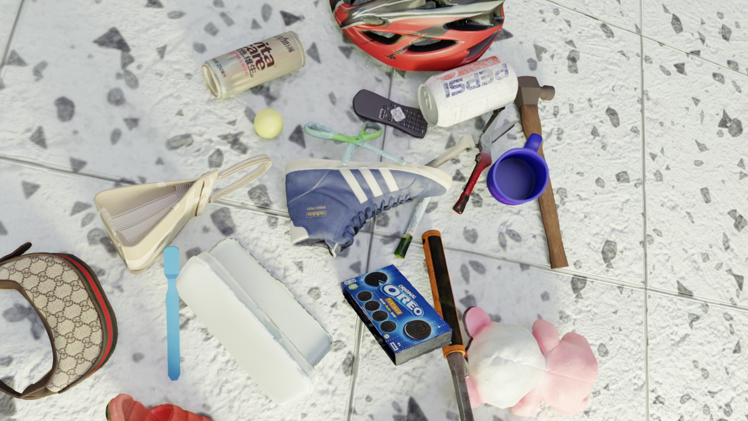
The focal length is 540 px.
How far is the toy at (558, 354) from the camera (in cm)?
75.9
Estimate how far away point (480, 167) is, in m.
0.810
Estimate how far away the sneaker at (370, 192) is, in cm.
72.1
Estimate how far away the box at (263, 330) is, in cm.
67.2
